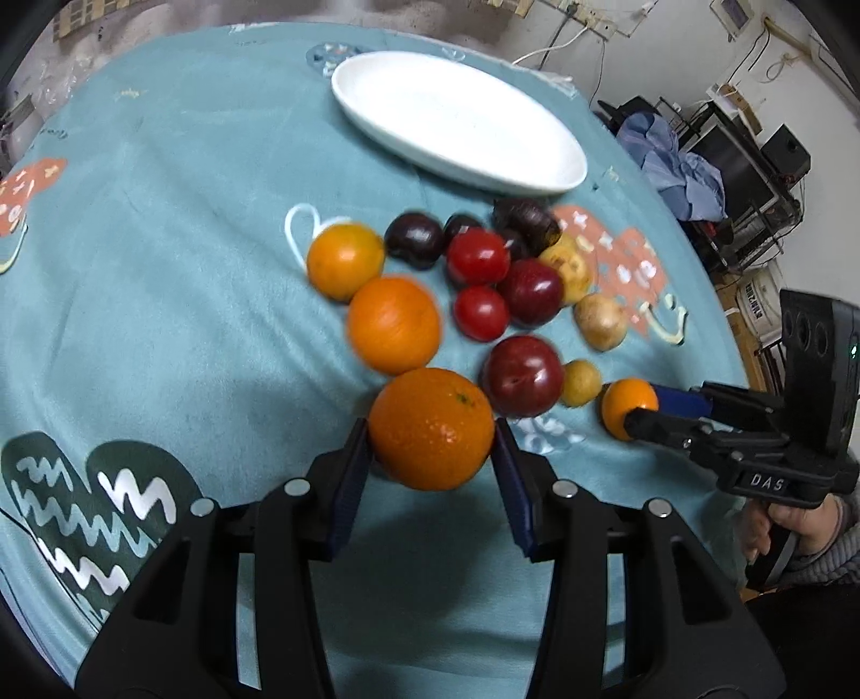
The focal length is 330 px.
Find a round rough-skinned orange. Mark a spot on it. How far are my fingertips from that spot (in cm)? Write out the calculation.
Where the fingertips would meet: at (429, 428), depth ~ 13.1 cm
Round rough-skinned orange: at (431, 428), depth ~ 9.7 cm
Ahead = object depth - fingertip depth = 9.7 - 13.1 = -3.4 cm
Right of the fingertips ~ 0.1 cm
Down from the fingertips ~ -0.9 cm
Distance = sqrt(ahead**2 + right**2 + down**2) = sqrt((-3.4)**2 + 0.1**2 + (-0.9)**2) = 3.5 cm
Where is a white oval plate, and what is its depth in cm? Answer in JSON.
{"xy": [443, 115], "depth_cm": 26.7}
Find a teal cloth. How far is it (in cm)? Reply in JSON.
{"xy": [174, 360], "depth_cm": 11.8}
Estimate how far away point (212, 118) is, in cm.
18.0
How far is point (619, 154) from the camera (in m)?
0.393
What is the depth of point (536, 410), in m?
0.147
